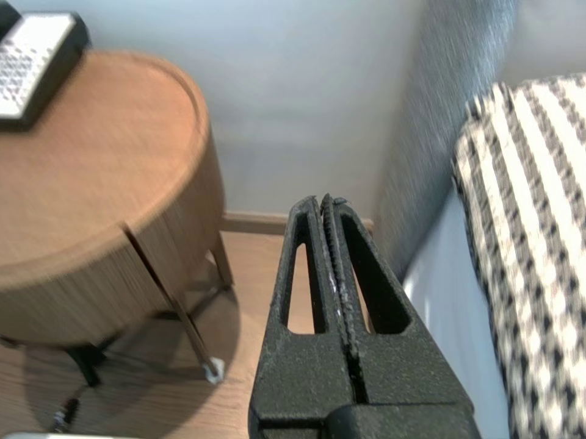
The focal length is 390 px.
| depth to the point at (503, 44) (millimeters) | 308 |
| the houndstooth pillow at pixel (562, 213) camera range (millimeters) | 250 |
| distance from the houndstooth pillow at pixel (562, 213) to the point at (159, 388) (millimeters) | 830 |
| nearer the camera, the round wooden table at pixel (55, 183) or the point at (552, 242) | point at (552, 242) |
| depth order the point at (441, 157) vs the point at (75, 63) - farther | point at (75, 63) |
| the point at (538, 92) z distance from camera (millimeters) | 302 |
